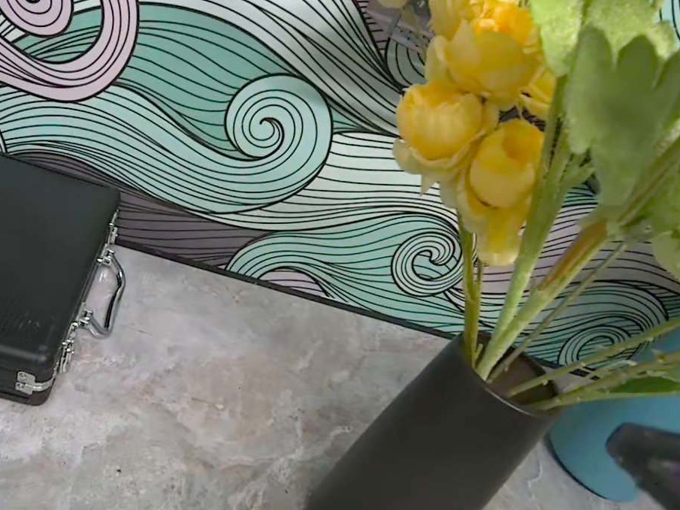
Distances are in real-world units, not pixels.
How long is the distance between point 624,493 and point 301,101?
1.775ft

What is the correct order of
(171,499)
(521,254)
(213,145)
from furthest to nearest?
1. (213,145)
2. (171,499)
3. (521,254)

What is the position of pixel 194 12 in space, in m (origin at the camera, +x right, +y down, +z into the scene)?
(-0.161, -0.249, 0.535)

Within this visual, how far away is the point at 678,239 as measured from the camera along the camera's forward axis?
0.245 m

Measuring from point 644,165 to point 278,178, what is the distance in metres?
0.482

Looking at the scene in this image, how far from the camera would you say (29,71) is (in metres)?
0.525

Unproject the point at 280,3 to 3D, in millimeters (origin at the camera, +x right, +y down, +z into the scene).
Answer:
(-68, -253, 550)

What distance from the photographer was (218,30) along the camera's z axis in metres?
0.550

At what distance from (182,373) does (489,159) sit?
1.161ft

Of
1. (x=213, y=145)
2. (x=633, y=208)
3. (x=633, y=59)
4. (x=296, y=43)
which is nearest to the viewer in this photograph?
(x=633, y=59)

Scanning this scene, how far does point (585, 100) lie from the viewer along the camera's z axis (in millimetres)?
208

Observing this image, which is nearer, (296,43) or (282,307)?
(296,43)

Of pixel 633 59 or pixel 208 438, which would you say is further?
pixel 208 438

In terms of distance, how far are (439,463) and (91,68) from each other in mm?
515

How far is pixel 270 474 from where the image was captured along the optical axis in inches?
18.02

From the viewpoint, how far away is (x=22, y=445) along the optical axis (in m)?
0.361

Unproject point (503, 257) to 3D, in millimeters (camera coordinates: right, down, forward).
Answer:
(79, 2, 294)

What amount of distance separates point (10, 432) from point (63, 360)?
0.072m

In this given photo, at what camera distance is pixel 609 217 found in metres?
0.240

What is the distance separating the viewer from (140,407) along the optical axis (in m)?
0.443

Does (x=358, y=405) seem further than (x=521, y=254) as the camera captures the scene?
Yes

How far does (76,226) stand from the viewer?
50.2 cm

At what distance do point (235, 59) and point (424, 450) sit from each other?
42.6cm
